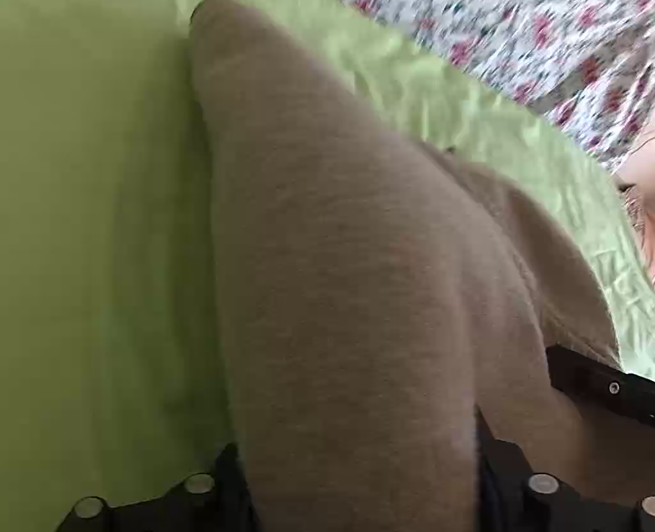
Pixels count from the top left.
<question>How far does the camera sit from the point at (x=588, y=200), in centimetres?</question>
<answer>approx. 48.2 cm</answer>
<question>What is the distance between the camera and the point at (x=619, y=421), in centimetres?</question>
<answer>approx. 13.7 cm</answer>
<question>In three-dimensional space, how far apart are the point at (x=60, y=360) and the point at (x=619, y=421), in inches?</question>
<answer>approx. 8.9 in</answer>
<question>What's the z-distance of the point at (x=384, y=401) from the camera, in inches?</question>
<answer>approx. 3.1 in</answer>
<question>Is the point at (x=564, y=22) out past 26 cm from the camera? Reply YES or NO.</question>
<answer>YES</answer>
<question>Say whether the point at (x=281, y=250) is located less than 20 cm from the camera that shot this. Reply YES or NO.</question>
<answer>YES</answer>
